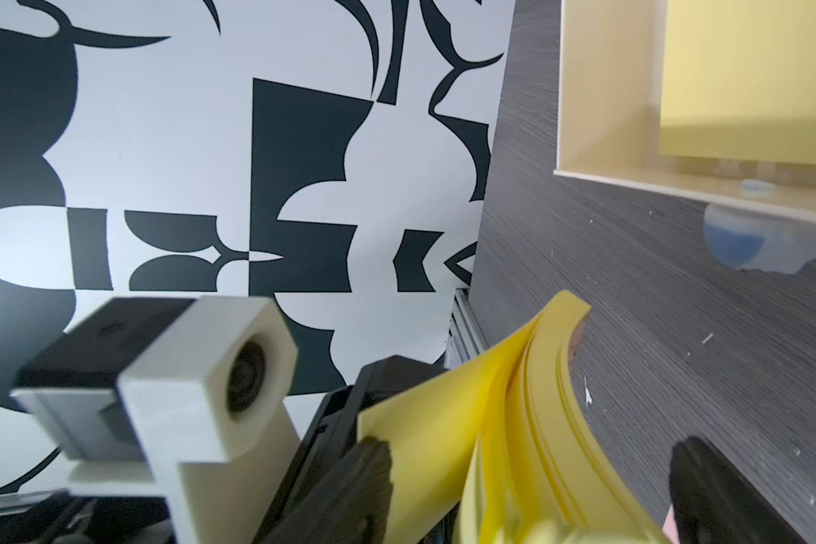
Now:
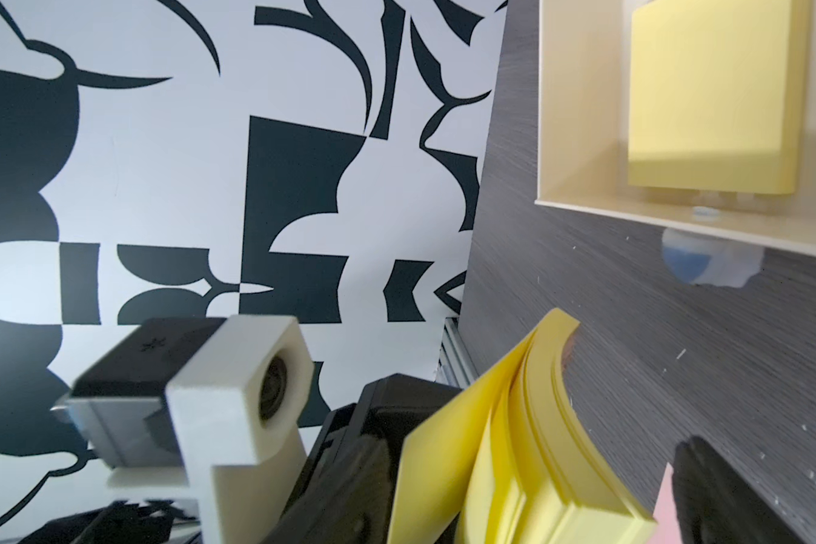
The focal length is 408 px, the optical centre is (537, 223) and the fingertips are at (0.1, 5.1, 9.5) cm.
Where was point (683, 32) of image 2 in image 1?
out of view
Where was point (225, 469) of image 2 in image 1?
[193, 466]
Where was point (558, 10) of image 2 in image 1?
out of view
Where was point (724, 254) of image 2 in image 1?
[781, 235]
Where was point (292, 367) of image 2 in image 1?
[271, 352]
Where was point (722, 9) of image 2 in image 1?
out of view
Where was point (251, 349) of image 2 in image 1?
[216, 337]
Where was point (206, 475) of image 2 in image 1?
[173, 472]
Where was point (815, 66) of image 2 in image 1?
out of view
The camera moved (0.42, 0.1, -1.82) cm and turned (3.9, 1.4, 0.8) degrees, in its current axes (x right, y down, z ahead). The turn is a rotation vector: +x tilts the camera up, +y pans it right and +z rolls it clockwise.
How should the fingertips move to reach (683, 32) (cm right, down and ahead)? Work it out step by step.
Match in image 1: out of view, so can't triangulate
Depth ≈ 16.1 cm
Right of the camera ≈ 5.8 cm
Down from the camera ≈ -7.1 cm
Offset = (right, down, depth) - fingertips = (5.8, -7.1, 16.1) - (0.1, 5.1, 9.5) = (5.7, -12.2, 6.6) cm
Between the fingers? no
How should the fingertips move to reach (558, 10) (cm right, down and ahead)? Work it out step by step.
Match in image 1: out of view, so can't triangulate
Depth ≈ 19.3 cm
Right of the camera ≈ 1.0 cm
Down from the camera ≈ -9.4 cm
Offset = (right, down, depth) - fingertips = (1.0, -9.4, 19.3) - (0.1, 5.1, 9.5) = (0.9, -14.5, 9.8) cm
Between the fingers? no
